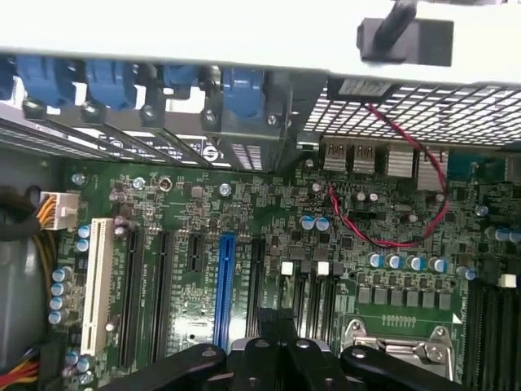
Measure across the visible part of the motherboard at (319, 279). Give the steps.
True span ≈ 26.6 cm
Edge pixels: (71, 275), (471, 283)
Span in the image = √((471 - 71)² + (283 - 275)²) = 400 px
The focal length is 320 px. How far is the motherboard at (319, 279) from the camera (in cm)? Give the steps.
Distance from the camera = focal length · true span / span in the image = 320 · 26.6 / 400 = 21.3 cm
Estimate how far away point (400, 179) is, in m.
0.201
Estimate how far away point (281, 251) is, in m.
0.212
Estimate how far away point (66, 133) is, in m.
0.135
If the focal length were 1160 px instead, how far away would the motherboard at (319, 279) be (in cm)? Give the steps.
Distance from the camera = focal length · true span / span in the image = 1160 · 26.6 / 400 = 77.1 cm
